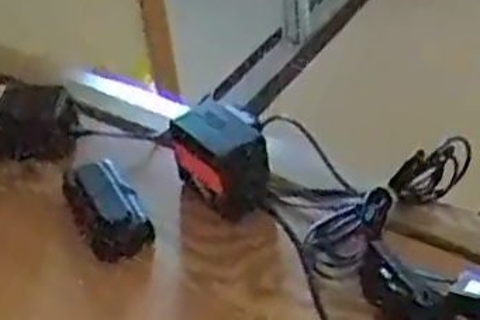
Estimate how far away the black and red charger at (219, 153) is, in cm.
70.8
